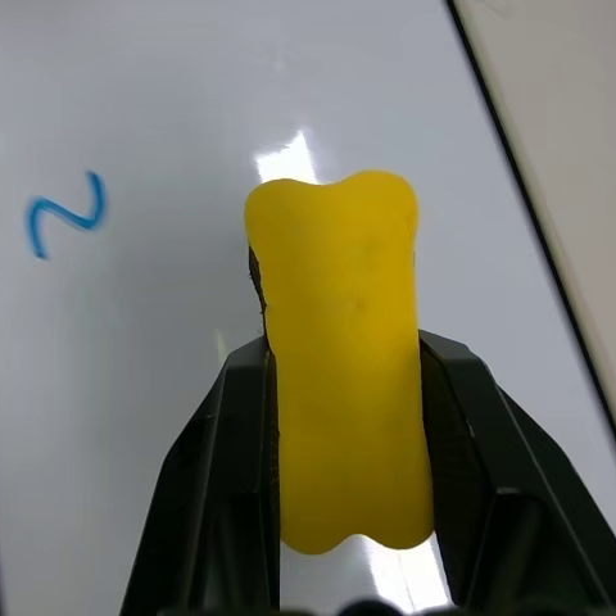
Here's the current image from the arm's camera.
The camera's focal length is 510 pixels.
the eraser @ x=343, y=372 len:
6.1cm.
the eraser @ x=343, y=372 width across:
2.4cm.
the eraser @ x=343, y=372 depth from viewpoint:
8.4cm.
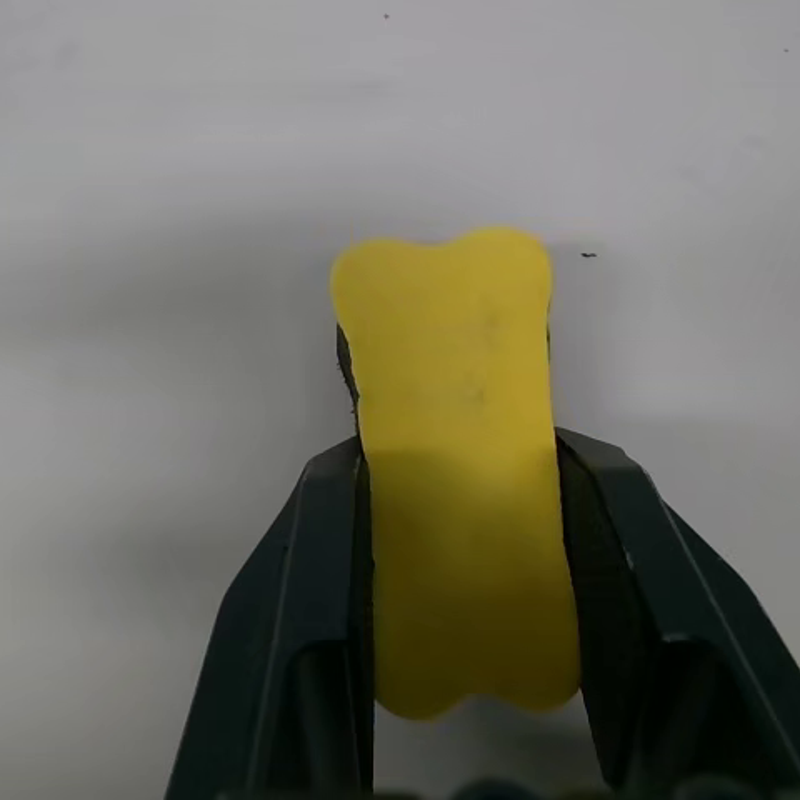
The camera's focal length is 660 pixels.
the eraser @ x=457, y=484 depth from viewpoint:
8.4cm.
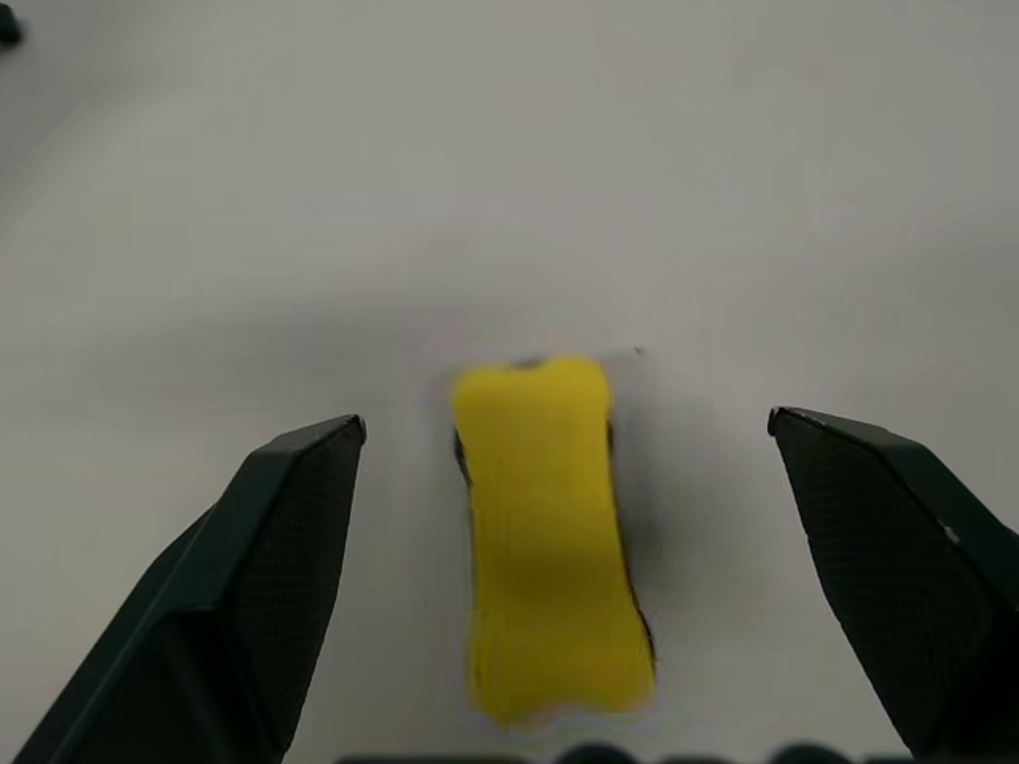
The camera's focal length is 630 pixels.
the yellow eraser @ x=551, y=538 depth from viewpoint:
12.0cm.
